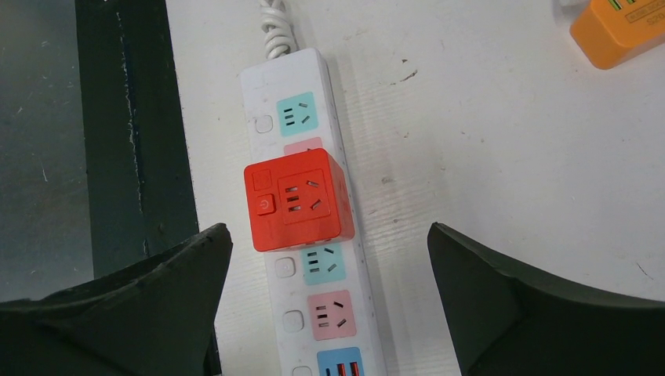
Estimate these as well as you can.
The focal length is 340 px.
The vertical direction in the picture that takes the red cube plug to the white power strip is up.
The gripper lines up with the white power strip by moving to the left.
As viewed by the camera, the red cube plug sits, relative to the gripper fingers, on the left.
